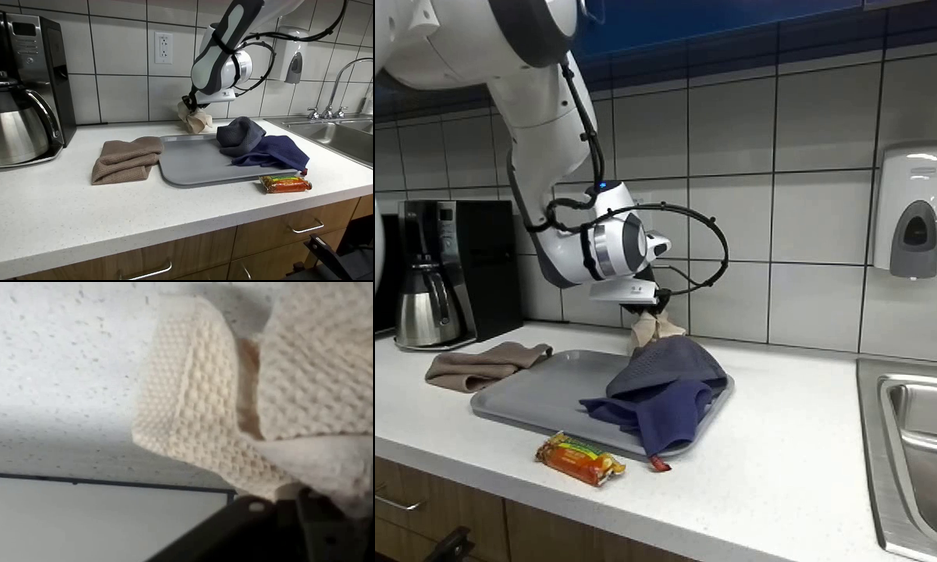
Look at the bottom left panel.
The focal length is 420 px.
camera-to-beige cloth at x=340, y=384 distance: 12 centimeters
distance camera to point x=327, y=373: 12 centimeters
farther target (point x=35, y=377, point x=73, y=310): point x=35, y=377
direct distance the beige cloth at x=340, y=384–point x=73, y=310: 14 centimeters
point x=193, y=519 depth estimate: 31 centimeters
